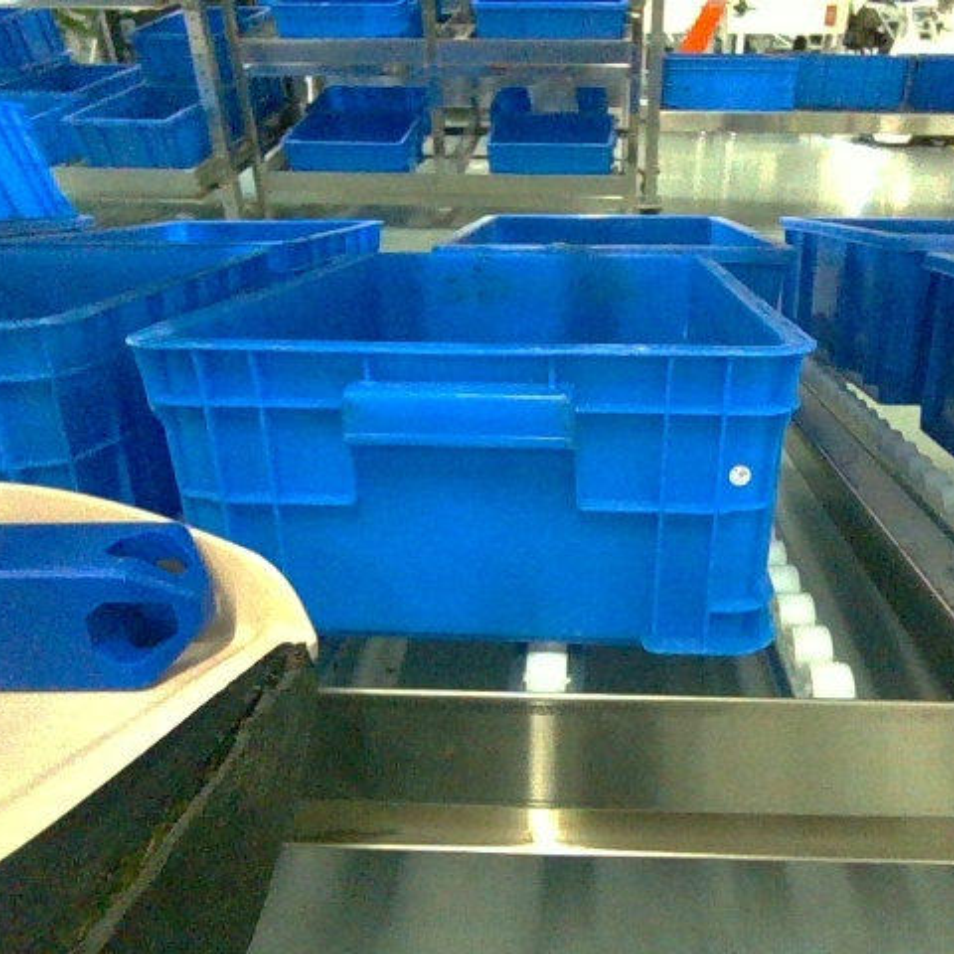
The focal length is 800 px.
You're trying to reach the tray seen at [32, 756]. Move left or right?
Left.
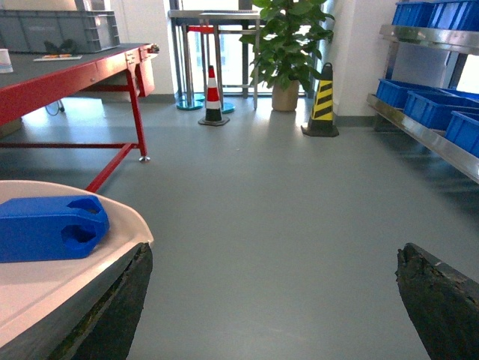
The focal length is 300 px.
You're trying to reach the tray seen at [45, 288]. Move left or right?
Left.
